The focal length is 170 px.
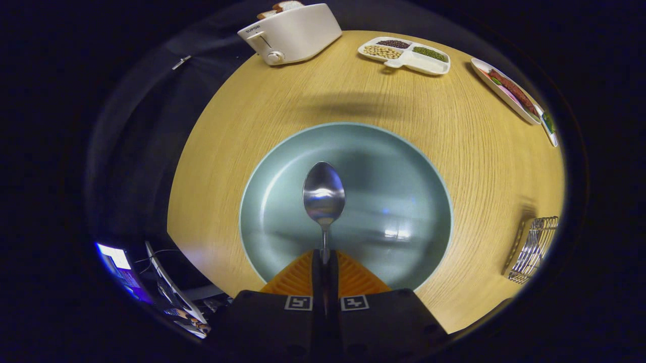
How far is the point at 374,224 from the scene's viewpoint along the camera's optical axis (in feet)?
0.474

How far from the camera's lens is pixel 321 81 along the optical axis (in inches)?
7.98

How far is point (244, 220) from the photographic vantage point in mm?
156

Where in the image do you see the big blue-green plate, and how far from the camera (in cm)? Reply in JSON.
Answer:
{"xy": [282, 166], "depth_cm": 16.7}

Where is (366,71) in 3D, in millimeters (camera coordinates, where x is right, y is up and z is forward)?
(59, 203, 186)

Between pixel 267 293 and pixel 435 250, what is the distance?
134 mm

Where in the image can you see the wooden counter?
[469,166]

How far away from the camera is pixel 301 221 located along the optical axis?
0.535 ft

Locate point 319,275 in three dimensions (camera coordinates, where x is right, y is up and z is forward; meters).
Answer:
(-0.005, -0.066, 0.096)

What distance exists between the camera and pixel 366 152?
153 mm

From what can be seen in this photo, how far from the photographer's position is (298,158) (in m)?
0.167

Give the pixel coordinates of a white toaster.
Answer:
(290, 32)

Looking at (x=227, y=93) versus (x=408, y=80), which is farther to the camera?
(x=227, y=93)

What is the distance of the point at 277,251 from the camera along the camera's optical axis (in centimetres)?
16.2

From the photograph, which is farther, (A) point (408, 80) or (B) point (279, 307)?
(A) point (408, 80)

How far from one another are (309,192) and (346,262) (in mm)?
75

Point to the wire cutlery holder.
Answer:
(534, 248)

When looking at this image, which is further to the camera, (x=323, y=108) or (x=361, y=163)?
(x=323, y=108)

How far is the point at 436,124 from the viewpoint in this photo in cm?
14.8

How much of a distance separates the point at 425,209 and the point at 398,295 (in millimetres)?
96

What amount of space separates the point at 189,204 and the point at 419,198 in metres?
0.372
